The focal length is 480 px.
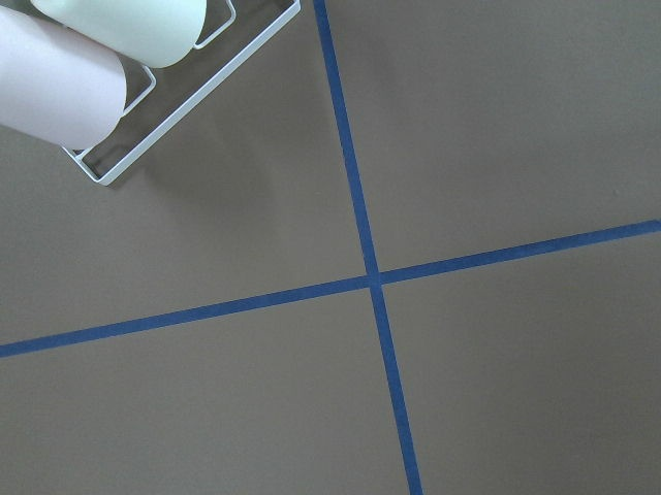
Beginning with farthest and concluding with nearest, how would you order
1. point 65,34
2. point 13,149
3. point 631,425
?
point 13,149 > point 631,425 > point 65,34

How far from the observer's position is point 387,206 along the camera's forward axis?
0.390 m

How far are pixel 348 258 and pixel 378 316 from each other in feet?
0.171

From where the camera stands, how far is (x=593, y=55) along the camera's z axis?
394 mm

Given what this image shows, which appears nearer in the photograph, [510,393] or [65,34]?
[65,34]

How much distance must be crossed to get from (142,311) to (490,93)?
336 millimetres

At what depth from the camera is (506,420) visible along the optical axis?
374 millimetres

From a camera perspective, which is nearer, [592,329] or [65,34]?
[65,34]

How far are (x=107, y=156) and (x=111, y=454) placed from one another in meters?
0.241

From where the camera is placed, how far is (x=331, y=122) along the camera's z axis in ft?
1.300

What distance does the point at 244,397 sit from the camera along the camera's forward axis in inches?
15.04

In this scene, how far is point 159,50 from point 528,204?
0.294m

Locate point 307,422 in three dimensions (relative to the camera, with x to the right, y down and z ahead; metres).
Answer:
(-0.019, 0.136, 0.379)

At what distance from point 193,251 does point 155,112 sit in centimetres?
11.9

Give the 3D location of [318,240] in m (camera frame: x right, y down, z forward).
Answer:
(-0.010, -0.008, 0.389)

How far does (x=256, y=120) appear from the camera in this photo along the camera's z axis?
0.398 m

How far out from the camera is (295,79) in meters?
0.400

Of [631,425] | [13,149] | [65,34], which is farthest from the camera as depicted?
[13,149]

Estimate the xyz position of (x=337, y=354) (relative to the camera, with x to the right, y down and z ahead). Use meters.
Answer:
(0.005, 0.083, 0.382)

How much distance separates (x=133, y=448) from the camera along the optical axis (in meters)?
0.382

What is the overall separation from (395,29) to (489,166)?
0.456ft

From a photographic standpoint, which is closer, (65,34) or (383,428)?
(65,34)

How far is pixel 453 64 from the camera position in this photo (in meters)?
0.397
